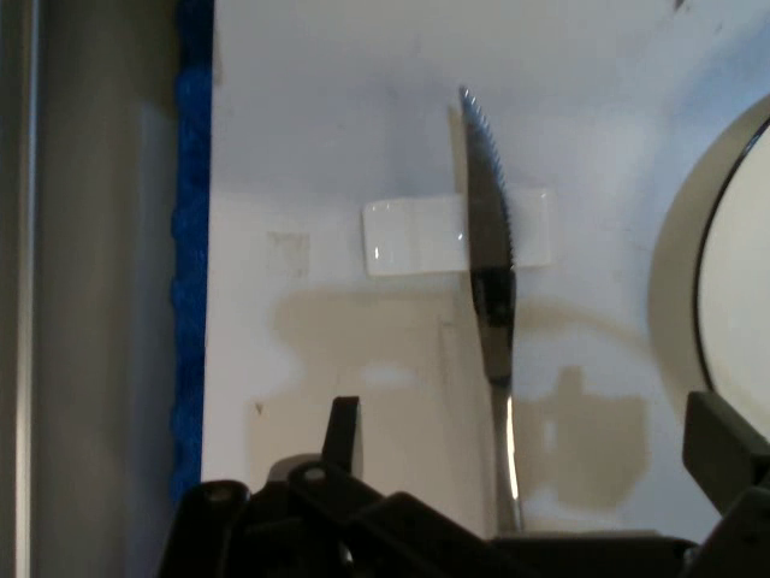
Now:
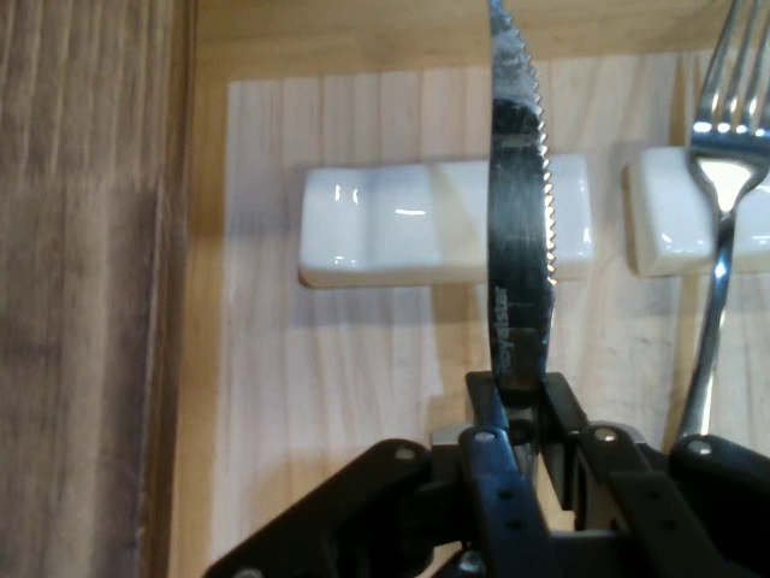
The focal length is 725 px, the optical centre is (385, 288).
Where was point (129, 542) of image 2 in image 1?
out of view
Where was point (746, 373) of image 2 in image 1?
out of view
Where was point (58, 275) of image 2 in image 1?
out of view
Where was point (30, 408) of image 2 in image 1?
out of view
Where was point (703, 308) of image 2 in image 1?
out of view
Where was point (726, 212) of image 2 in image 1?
out of view
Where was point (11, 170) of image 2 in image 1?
out of view
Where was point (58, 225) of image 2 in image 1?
out of view
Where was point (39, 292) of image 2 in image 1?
out of view
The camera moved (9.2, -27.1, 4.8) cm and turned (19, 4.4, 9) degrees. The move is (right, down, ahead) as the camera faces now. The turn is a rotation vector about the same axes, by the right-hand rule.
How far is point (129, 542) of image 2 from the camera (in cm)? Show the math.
Same point in image 1: out of view, so can't triangulate
Depth ≈ 16.1 cm
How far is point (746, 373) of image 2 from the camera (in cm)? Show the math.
Same point in image 1: out of view, so can't triangulate
Depth ≈ 25.3 cm
